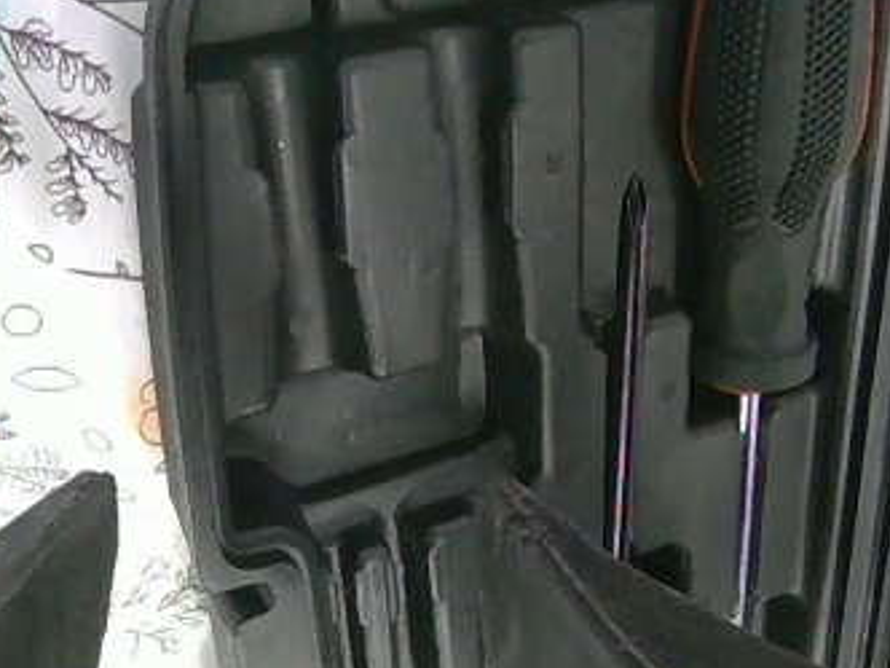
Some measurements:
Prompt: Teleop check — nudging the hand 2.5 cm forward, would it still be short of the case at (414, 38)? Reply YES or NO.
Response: YES

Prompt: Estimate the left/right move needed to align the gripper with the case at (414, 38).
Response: From here, 1.9 cm right.

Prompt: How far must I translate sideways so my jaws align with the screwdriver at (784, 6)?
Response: Just about 7.9 cm right.

